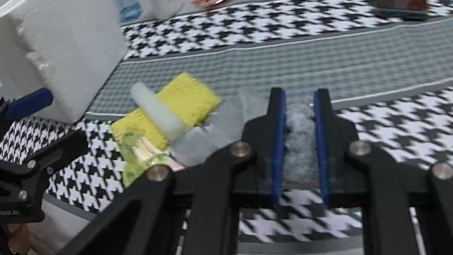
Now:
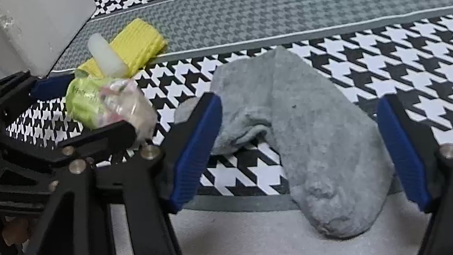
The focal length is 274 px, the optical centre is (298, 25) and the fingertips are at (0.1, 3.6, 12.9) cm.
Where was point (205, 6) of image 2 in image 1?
[252, 65]
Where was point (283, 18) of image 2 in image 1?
[330, 84]
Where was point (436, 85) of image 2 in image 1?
out of view
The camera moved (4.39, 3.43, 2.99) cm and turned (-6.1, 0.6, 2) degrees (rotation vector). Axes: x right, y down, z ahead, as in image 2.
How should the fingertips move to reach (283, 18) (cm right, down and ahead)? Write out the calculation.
Same point in image 1: (330, 84)
Lens distortion: small
Corrected for the turn = (330, 84) rotated by (6.1, -0.6, -2) degrees = (328, 53)
Parallax in x = 328 − 283 = 45 px
Pixels from centre = 328 − 298 = 30 px
Depth = (focal length × move right − pixels from centre × move ahead) / parallax = (274 × 4.39 − 30 × 2.99) / 45 = (1202.86 − 89.7) / 45 = 1113.16 / 45 = 24.7 cm
Right of the camera = (x − centre x) × depth / focal length = (283 − 298) × 24.7 / 274 = -1.4 cm
Down from the camera = (y − centre y) × depth / focal length = (18 − 25) × 24.7 / 274 = -0.6 cm
From the fingertips = (right, down, depth) − fingertips = (-1.4, -0.6, 24.7) − (0.1, 3.6, 12.9) = (-1.5, -4.2, 11.8) cm
Would the fingertips close on that exact spot? no
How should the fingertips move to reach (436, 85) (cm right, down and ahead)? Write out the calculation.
Same point in image 1: out of view, so can't triangulate
Depth by eye ≈ 15.4 cm
Right of the camera ≈ 8.7 cm
Down from the camera ≈ 3.8 cm
From the fingertips = (right, down, depth) − fingertips = (8.7, 3.8, 15.4) − (0.1, 3.6, 12.9) = (8.6, 0.2, 2.5) cm
Would the fingertips close on that exact spot? no
